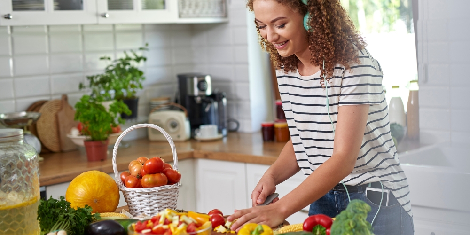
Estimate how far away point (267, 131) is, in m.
2.803
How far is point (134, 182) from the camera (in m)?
1.418
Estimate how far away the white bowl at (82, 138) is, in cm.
258.4
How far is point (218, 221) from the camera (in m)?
1.229
